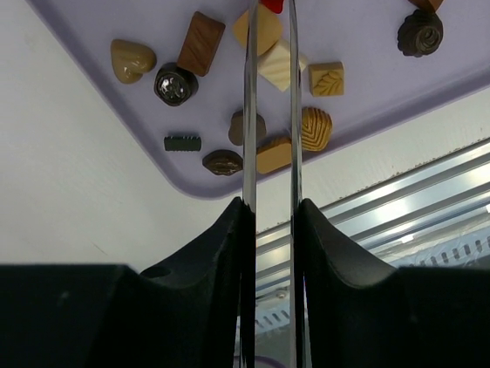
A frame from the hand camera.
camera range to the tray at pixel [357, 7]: 0.215 meters.
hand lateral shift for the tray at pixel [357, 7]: 0.054 meters right.
